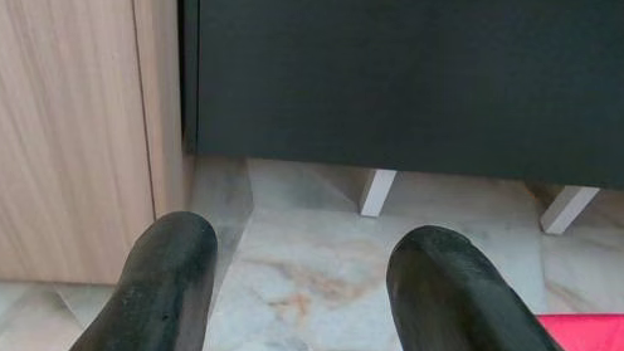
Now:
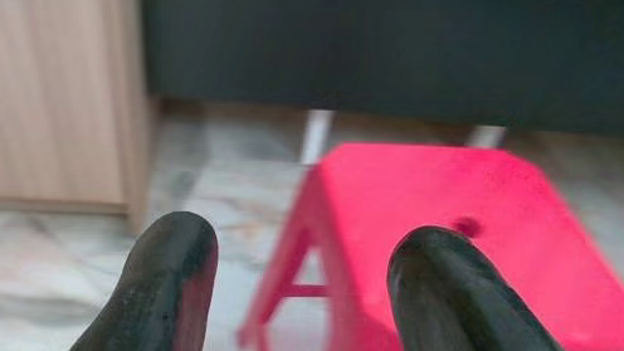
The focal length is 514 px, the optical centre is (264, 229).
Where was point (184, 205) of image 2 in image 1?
[224, 272]
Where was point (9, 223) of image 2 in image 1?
[22, 298]
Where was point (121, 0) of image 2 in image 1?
[161, 67]
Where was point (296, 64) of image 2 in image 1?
[371, 120]
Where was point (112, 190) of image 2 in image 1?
hidden
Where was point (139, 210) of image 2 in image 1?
hidden
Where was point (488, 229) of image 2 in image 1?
out of view
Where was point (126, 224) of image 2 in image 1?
hidden
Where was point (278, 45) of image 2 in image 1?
[351, 99]
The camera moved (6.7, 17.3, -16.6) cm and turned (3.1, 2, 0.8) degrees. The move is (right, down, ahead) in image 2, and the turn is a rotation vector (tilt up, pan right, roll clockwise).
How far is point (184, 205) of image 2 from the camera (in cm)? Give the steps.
In image 1: (224, 272)
Lens distortion: small
Corrected for the turn = (224, 272) rotated by (-3.1, -2, -0.8) degrees = (206, 301)
Parallax in y = 301 − 205 = 96 px
Pixels from centre = 301 − 229 = 72 px
Depth = (focal length × move down − pixels from centre × move ahead) ÷ parallax = (514 × 17.3 − 72 × (-16.6)) ÷ 96 = (8892.2 − (-1195.2)) ÷ 96 = 10087.4 ÷ 96 = 105.1 cm
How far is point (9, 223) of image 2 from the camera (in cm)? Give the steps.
In image 1: (22, 298)
Lens distortion: small
Corrected for the turn = (22, 298) rotated by (-3.1, -2, -0.8) degrees = (-1, 332)
Parallax in y = 332 − 223 = 109 px
Pixels from centre = 332 − 229 = 103 px
Depth = (focal length × move down − pixels from centre × move ahead) ÷ parallax = (514 × 17.3 − 103 × (-16.6)) ÷ 109 = (8892.2 − (-1709.8)) ÷ 109 = 10602 ÷ 109 = 97.3 cm
